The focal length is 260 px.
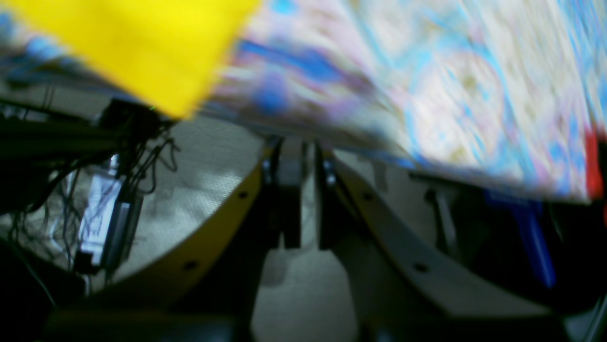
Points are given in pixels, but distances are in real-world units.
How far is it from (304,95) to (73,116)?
86.5 centimetres

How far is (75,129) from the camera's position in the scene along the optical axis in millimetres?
411

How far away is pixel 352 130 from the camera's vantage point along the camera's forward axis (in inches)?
5.58

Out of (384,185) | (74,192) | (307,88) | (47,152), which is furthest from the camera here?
(384,185)

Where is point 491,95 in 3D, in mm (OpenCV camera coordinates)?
(124, -51, 173)

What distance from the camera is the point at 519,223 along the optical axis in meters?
0.290

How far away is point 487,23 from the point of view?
165 mm

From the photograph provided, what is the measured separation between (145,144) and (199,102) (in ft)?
2.454

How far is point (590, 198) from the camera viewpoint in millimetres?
235

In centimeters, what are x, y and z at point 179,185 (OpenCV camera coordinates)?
(-39.1, 4.4, 80.6)

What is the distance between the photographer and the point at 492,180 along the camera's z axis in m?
0.194

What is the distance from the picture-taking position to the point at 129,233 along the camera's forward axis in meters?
0.727

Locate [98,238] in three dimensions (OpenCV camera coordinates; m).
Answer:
(-0.542, 0.176, 0.677)

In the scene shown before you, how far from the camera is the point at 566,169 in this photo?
0.213 metres

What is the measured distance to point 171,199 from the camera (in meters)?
0.801

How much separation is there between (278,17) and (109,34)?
6.8cm

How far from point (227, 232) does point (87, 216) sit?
0.816 m

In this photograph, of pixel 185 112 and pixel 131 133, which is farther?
pixel 131 133

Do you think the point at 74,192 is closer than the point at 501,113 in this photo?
No

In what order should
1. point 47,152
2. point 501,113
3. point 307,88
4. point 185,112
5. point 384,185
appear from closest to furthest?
point 185,112 → point 307,88 → point 501,113 → point 47,152 → point 384,185

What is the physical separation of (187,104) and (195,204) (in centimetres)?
79.1

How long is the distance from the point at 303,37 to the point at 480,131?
0.432 feet

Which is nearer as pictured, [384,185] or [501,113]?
[501,113]
